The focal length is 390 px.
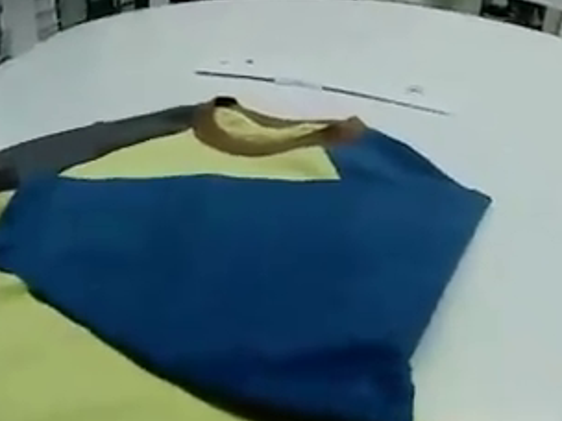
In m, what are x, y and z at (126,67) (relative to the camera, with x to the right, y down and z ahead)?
(-0.250, -0.216, 0.540)

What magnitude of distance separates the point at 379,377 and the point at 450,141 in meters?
0.20

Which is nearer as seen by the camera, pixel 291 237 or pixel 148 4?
pixel 291 237

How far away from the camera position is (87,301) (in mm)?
165

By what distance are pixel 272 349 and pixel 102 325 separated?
80 millimetres

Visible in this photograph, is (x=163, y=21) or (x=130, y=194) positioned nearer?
(x=130, y=194)

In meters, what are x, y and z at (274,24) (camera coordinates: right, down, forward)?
(-0.032, -0.325, 0.639)

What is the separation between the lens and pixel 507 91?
343mm

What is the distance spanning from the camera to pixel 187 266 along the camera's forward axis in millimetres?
171

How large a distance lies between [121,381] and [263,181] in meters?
0.13

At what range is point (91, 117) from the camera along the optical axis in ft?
1.27

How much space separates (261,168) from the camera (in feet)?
0.77

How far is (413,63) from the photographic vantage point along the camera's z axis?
0.41 meters

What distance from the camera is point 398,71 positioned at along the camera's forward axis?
1.273 ft

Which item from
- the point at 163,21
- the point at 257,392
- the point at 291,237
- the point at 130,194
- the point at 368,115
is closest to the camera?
the point at 257,392

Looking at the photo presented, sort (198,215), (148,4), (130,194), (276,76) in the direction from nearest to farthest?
(198,215) → (130,194) → (276,76) → (148,4)

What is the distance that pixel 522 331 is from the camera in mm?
131

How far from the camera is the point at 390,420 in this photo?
104 mm

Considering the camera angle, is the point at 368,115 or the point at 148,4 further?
the point at 148,4

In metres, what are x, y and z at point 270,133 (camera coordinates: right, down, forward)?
(-0.009, -0.053, 0.271)

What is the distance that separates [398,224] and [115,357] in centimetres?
14.0

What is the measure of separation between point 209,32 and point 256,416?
0.67 m

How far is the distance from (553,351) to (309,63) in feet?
1.27
